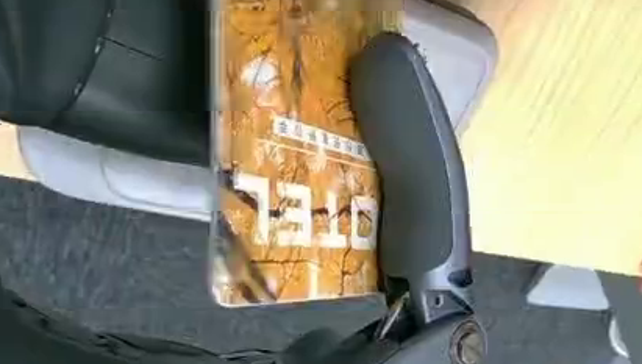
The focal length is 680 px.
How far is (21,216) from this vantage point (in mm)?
1082

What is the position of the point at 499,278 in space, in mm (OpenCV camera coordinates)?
(403, 219, 1491)

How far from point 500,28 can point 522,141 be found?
0.053 metres

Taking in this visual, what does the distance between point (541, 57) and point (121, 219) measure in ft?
3.240

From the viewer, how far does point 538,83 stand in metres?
0.255

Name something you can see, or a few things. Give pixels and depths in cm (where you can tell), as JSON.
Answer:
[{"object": "card", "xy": [289, 52]}, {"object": "table", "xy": [627, 132], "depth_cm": 28.1}]

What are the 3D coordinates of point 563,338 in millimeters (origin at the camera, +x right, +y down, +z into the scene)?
(631, 408, 1698)

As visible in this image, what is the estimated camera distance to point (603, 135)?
28.0 cm

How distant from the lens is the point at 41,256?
1.137 m

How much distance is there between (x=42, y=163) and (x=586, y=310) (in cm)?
167.0

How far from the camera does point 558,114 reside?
0.266 meters

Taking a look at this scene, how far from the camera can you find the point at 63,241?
44.56 inches

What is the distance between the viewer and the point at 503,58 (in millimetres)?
244

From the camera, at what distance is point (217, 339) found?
1402 millimetres

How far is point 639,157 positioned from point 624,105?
0.112 ft
